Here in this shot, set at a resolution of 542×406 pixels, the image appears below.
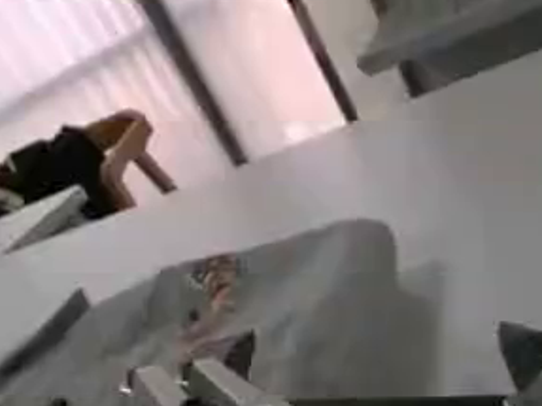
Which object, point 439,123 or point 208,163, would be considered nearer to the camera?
point 439,123

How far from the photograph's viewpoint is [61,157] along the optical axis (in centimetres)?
194.7

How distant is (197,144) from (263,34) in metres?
0.474

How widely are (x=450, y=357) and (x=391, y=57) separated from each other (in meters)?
0.879

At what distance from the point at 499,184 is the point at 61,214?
0.749m

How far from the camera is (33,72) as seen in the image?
2.206 meters

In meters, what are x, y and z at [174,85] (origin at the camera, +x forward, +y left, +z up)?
(2.026, 0.291, 0.364)

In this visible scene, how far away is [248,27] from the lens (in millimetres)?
1806

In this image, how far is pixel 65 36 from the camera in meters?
2.084

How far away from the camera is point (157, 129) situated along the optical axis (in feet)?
7.005

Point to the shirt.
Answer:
(227, 316)

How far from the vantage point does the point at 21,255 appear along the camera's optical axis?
0.786 metres

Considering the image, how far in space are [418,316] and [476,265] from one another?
4.0 cm

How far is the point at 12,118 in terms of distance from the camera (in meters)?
2.333

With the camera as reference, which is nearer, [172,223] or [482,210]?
[482,210]

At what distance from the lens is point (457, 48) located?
1351 millimetres

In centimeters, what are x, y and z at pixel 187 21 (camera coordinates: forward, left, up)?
(187.6, 23.2, 52.4)

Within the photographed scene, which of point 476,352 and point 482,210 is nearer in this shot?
point 476,352
